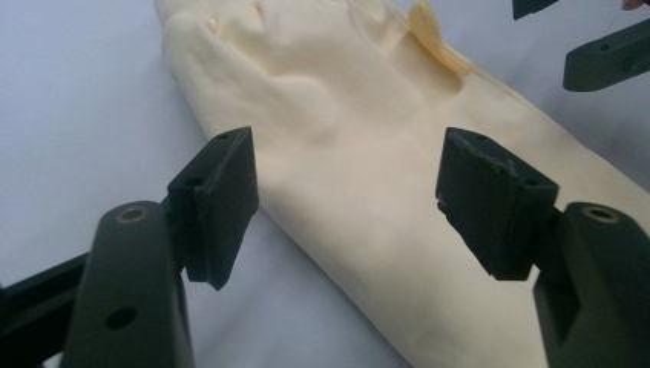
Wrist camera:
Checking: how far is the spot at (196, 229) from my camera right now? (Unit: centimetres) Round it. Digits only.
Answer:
8
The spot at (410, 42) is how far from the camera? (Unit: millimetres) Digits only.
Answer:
189
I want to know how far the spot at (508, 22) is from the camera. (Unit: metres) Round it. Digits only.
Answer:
0.28
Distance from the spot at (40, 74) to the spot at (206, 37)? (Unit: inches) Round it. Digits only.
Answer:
4
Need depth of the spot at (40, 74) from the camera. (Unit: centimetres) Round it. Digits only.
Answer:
17
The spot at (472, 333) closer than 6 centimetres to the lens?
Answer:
no
